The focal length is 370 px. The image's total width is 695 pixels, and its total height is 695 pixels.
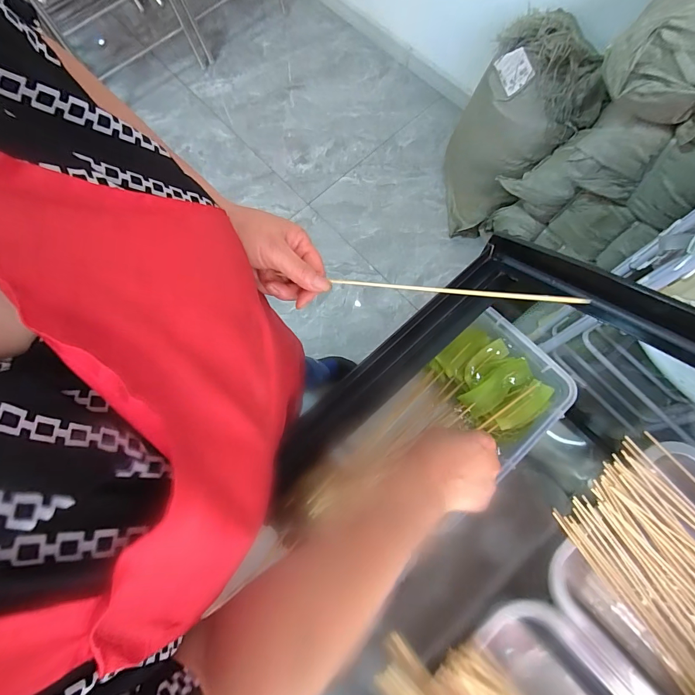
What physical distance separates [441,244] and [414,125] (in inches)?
20.12

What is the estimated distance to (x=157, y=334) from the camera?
0.18 meters

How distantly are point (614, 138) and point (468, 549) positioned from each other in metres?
0.83

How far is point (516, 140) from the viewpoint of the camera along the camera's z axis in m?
1.01

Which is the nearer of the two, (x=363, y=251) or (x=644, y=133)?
(x=644, y=133)

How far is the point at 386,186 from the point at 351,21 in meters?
0.91

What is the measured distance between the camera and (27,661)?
12.4 cm

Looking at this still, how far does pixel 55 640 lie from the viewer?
132 mm

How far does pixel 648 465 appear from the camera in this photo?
0.36 m

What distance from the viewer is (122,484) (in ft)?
0.53

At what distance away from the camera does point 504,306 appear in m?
0.46

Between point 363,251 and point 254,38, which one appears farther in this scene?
point 254,38

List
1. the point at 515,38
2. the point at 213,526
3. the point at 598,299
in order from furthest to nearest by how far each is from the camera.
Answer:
the point at 515,38 > the point at 598,299 > the point at 213,526

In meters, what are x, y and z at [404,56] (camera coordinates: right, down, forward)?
(0.230, -1.174, 1.480)

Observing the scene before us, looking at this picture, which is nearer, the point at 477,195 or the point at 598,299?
the point at 598,299

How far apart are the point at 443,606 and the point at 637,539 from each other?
26.4 centimetres

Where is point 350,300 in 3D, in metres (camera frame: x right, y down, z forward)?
(0.011, -0.165, 1.299)

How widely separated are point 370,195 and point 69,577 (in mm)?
1464

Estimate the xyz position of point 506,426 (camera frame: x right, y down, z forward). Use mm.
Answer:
(191, 95, 441)

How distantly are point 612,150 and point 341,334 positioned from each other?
2.808 ft

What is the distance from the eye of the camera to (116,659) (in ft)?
0.51

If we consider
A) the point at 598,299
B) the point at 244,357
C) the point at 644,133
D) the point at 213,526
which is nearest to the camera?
the point at 213,526

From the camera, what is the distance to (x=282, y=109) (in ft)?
5.27
